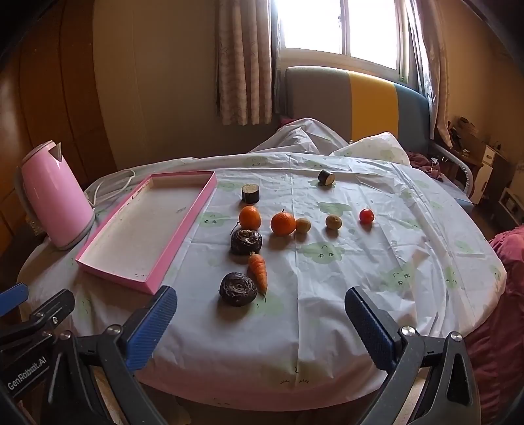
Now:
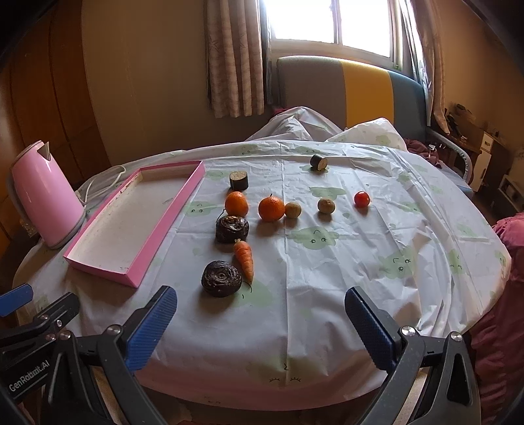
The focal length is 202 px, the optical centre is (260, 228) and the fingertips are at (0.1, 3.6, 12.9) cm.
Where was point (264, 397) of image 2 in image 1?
[274, 397]
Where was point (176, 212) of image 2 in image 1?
[191, 222]
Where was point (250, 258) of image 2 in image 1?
[264, 270]
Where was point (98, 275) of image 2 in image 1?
[111, 280]
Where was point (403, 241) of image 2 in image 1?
[403, 257]
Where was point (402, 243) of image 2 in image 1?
[402, 258]
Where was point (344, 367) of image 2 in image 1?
[347, 370]
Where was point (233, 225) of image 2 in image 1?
[248, 239]
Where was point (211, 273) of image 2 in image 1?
[229, 284]
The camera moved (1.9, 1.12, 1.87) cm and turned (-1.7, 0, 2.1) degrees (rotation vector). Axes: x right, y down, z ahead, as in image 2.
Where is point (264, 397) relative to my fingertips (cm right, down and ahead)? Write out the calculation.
In image 1: (274, 397)
Lens distortion: too large to triangulate
Depth by eye ~ 14.7 cm
Right of the camera ~ 0.4 cm
Down from the camera ~ 16.7 cm
From the fingertips = (right, down, depth) - fingertips = (0.4, 16.7, 14.7) - (0.1, 3.6, 12.9) = (0.3, 13.1, 1.8) cm
Between the fingers? no
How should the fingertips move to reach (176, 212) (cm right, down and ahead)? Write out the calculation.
In image 1: (191, 222)
Lens distortion: too large to triangulate
Depth by eye ~ 31.7 cm
Right of the camera ~ -14.0 cm
Down from the camera ~ -2.7 cm
From the fingertips = (right, down, depth) - fingertips = (-14.0, -2.7, 31.7) - (0.1, 3.6, 12.9) = (-14.1, -6.3, 18.8) cm
Between the fingers? no
